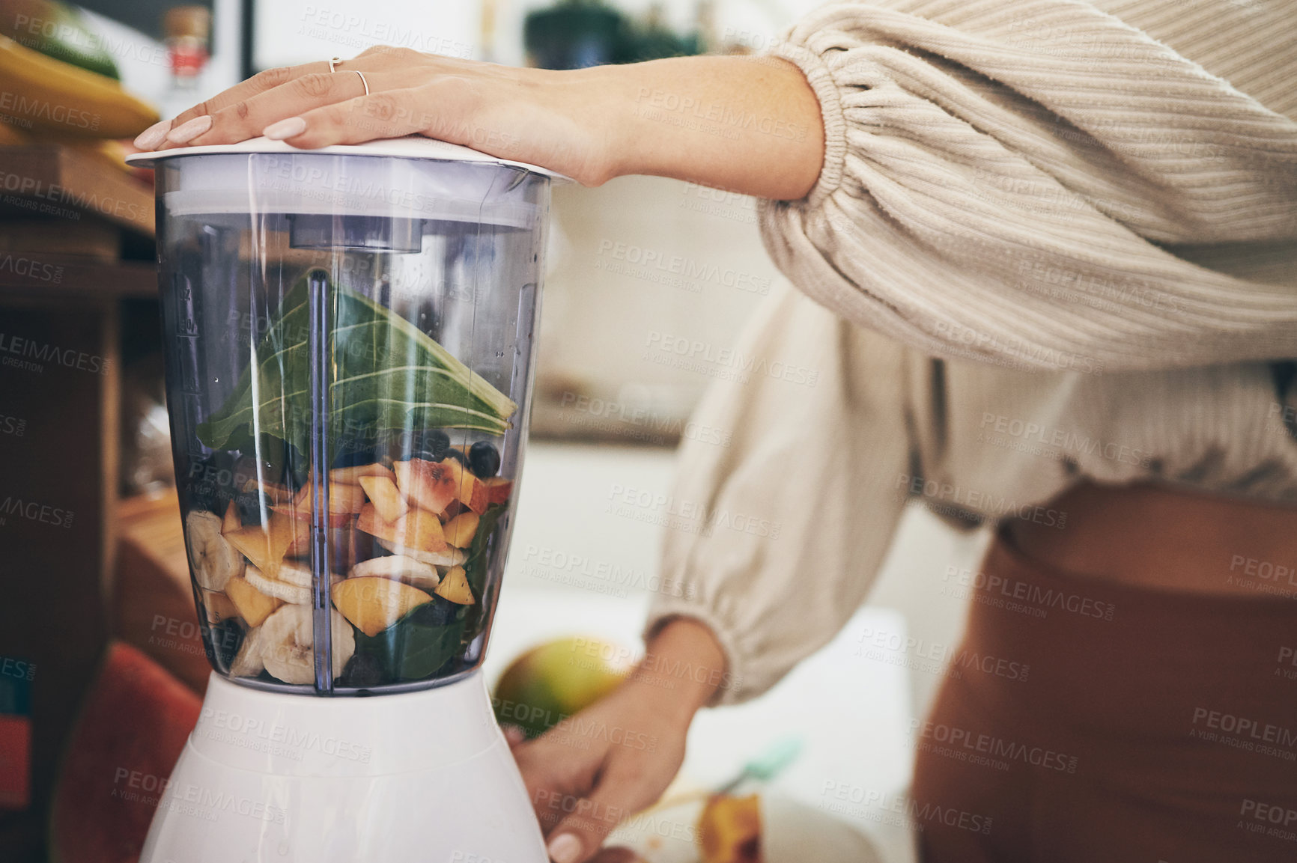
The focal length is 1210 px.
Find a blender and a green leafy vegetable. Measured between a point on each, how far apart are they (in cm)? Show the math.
Blender: at (348, 490), depth: about 48.1 cm
Green leafy vegetable: at (356, 379), depth: about 47.7 cm
Offset in the image plane: about 4.4 cm
Depth offset = 48.1 - 47.7 = 0.4 cm
Straight-line distance = sqrt(offset in the image plane^2 + depth offset^2) = sqrt(4.4^2 + 0.4^2) = 4.4 cm
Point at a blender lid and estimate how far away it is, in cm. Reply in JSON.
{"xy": [371, 147], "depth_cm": 42.9}
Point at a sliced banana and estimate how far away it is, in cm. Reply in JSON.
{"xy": [299, 643], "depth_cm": 48.1}
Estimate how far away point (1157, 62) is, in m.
0.514
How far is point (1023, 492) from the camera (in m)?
0.721
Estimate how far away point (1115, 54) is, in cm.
51.3
